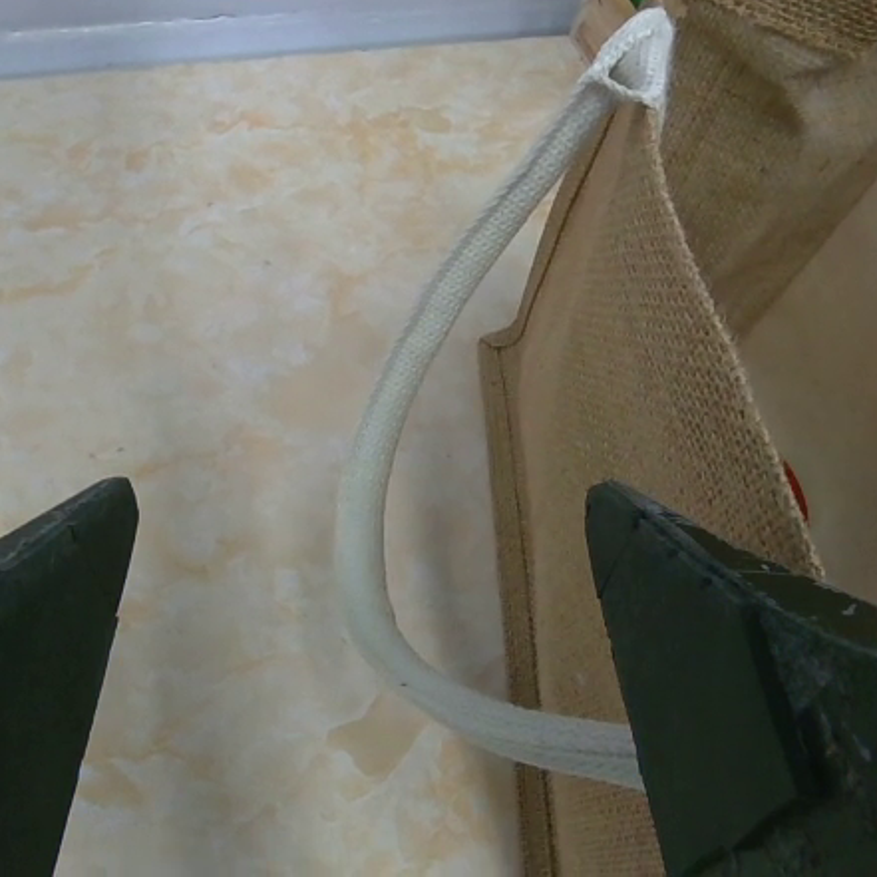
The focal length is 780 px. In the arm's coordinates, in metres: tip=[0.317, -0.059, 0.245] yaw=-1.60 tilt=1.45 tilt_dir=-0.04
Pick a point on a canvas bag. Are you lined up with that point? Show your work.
Canvas bag: pixel (754, 261)
Going straight down, the gripper lands at: (329, 728)
Gap right in the image: about 0.174 m
Gap up in the image: about 0.166 m
Image right, in the arm's axes = (cos(yaw), sin(yaw)) = (cos(-1.60), sin(-1.60)) = (-0.029, -1.000)
Image up, in the arm's axes = (-sin(yaw), cos(yaw)) = (1.000, -0.029)
Move = gap right * image right + gap up * image up = 0.174 * (-0.029, -1.000) + 0.166 * (1.000, -0.029) = (0.161, -0.179) m
Goal = tip + move = (0.317, -0.059) + (0.161, -0.179) = (0.478, -0.238) m
Distance to move = sqrt(0.161^2 + (-0.179)^2) = 0.241 m
Lined up (within 0.02 m)? 0.241 >= 0.02, so no
